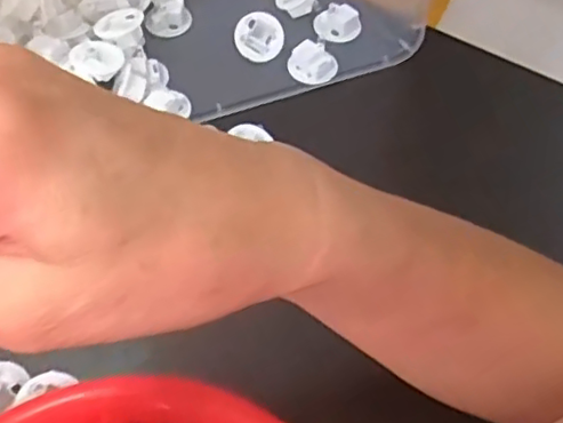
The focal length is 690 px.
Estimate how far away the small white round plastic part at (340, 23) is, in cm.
48.7
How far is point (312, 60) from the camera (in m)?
0.457
